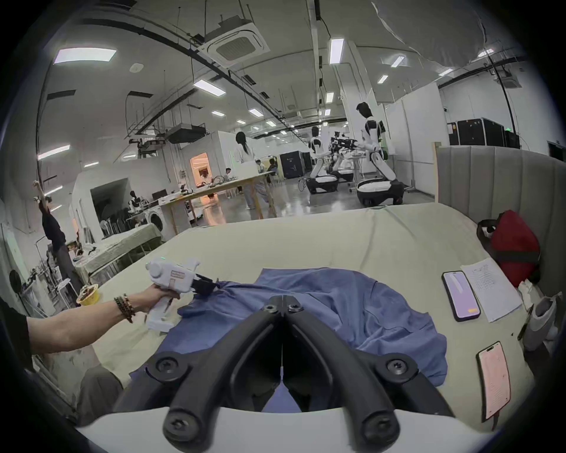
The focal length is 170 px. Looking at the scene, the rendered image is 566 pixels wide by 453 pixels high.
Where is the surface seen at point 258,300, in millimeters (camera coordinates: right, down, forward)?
(-64, 195, 410)

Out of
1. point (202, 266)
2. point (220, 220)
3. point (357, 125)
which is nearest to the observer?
point (202, 266)

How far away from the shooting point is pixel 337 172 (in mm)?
4304

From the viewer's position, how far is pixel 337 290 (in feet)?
1.246

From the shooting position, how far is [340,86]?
4.196 metres

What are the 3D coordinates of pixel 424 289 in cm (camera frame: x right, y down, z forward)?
(34.7, 15.5, 29.6)

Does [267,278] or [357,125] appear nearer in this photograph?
[267,278]

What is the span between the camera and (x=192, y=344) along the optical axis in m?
0.284

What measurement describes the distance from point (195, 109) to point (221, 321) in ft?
31.752

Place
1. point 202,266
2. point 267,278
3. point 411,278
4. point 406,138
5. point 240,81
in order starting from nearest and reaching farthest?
point 411,278 → point 267,278 → point 202,266 → point 406,138 → point 240,81

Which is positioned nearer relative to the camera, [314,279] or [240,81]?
[314,279]

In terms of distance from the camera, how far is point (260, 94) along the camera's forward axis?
694.2 cm

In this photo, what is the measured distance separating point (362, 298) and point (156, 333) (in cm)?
55.2

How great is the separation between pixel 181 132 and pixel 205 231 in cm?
644.4

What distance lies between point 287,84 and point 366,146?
7.299 meters

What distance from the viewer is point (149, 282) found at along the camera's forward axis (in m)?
0.595

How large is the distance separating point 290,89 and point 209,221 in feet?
25.402

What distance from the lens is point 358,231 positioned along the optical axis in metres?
0.679

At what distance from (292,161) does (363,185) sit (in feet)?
19.398

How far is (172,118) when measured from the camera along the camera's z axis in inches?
221.25

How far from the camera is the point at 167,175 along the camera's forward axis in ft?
21.625

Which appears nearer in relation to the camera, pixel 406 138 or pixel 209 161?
pixel 406 138

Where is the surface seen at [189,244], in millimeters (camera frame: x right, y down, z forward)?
(-610, 114, 984)
